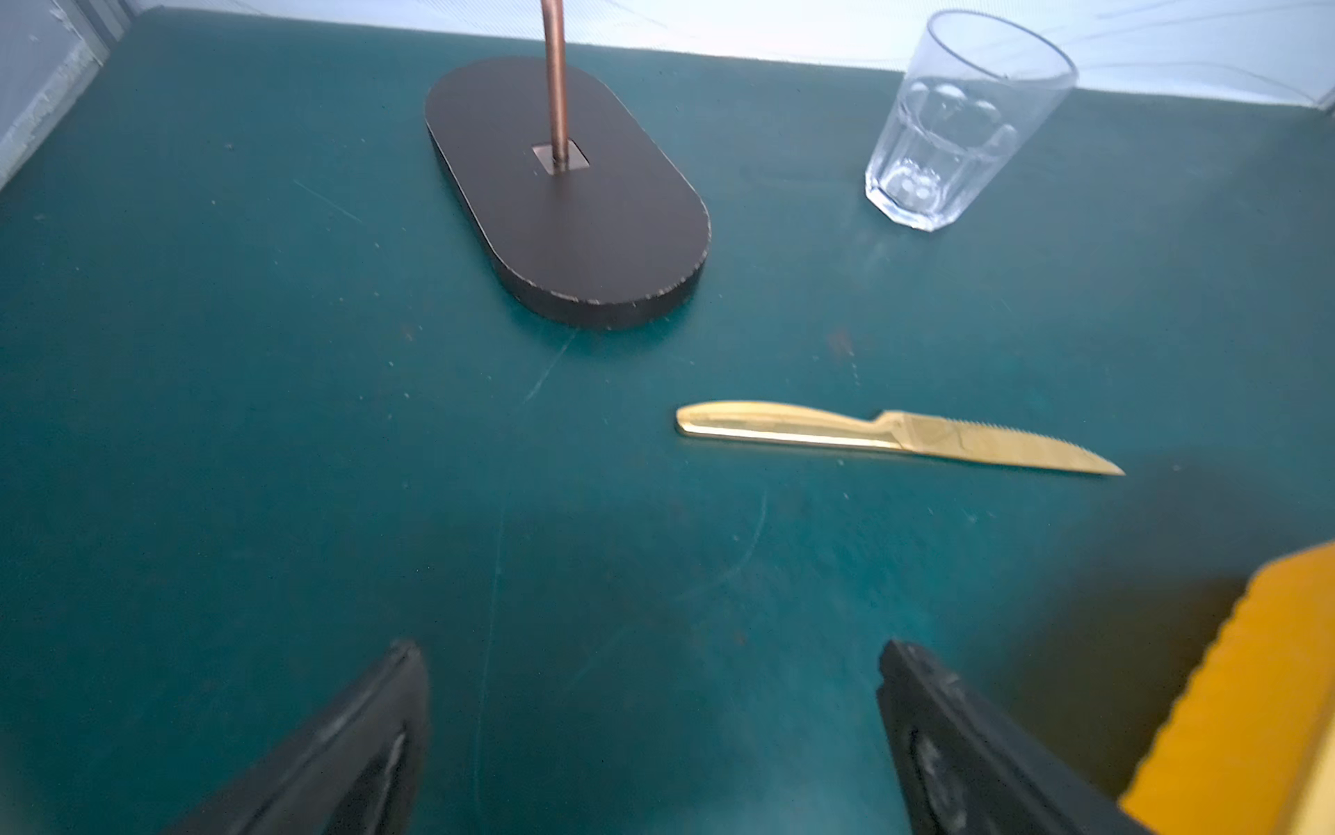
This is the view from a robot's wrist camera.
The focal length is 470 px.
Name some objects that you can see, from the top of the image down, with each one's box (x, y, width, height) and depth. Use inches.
1. clear drinking glass: [866, 10, 212, 221]; 9.5 in
2. black oval stand: [426, 58, 285, 271]; 9.4 in
3. gold knife: [677, 401, 447, 74]; 8.6 in

